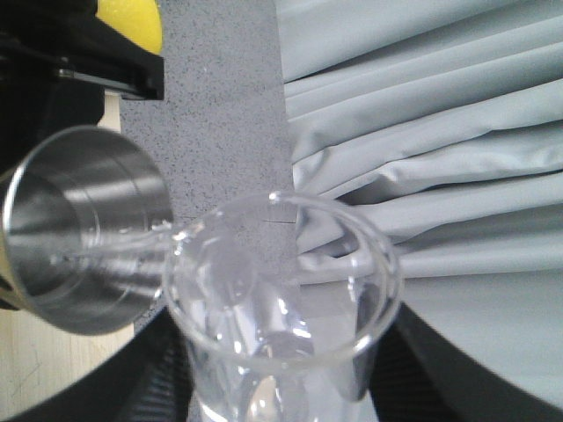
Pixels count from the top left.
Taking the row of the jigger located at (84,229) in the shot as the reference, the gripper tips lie below it.
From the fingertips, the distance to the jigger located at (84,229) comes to 6.1 cm.
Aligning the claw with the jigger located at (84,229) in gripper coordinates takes 5.5 cm left and 2.2 cm up.
